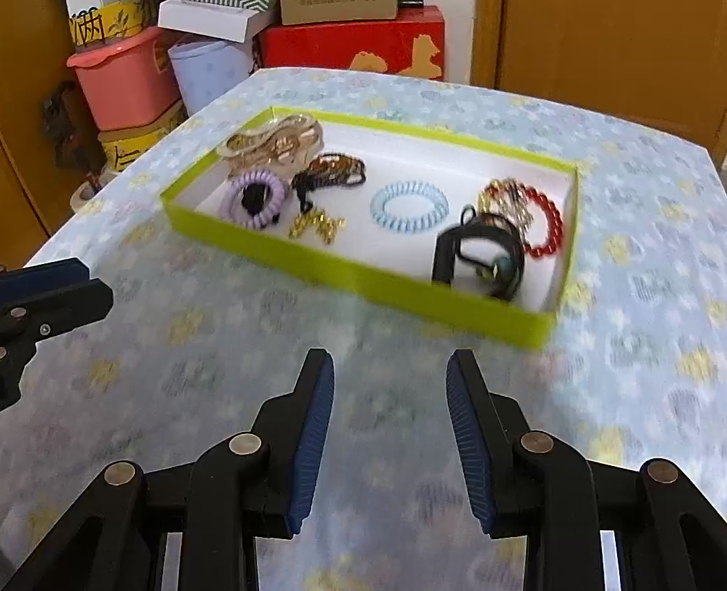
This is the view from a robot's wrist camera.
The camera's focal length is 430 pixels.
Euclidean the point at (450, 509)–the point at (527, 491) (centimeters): 12
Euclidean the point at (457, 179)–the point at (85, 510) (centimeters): 32
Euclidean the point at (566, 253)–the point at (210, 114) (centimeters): 41
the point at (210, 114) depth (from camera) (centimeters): 44
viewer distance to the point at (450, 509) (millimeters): 172
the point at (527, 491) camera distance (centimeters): 7
